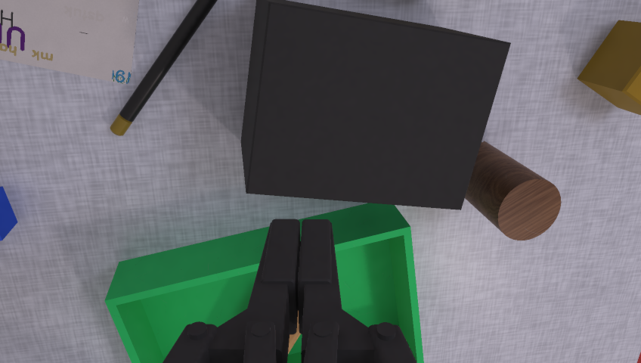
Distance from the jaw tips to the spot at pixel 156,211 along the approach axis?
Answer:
Still 12.7 centimeters.
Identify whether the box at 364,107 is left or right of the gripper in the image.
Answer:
Right!
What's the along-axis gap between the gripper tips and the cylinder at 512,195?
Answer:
The cylinder at 512,195 is 9.5 centimeters ahead.
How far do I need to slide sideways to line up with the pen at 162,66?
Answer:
Approximately 8.2 centimeters left.
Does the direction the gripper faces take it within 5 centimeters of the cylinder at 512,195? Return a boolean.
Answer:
false
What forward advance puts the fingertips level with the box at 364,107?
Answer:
Around 7.5 centimeters forward.
